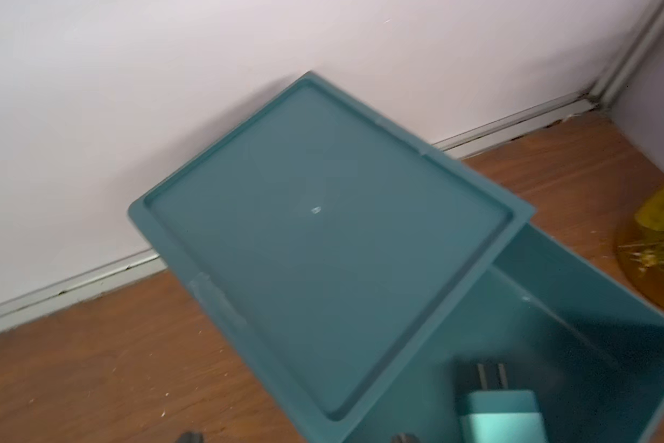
1. Are my finger tips less than 100 mm off from the teal-blue plug? Answer in JSON.
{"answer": false}
